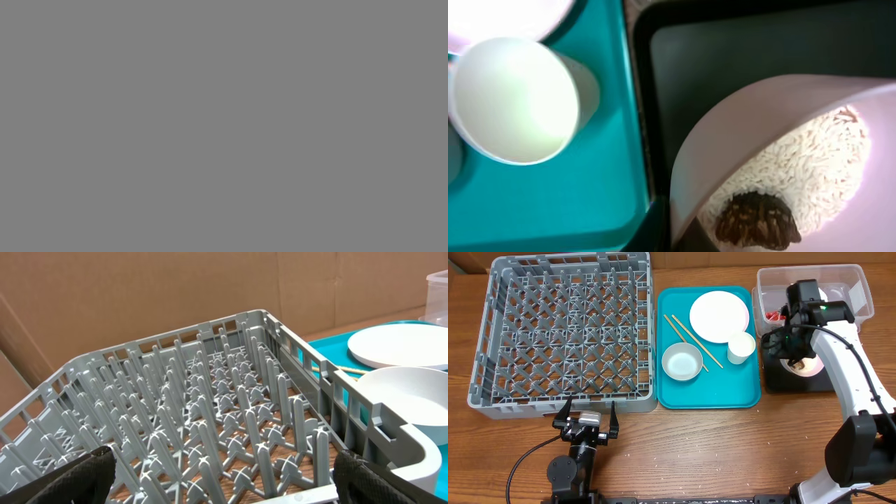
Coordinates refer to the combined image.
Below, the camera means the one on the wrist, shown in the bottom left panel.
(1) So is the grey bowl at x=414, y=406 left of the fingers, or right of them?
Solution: right
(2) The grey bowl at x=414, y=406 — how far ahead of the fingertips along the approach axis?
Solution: 18.7cm
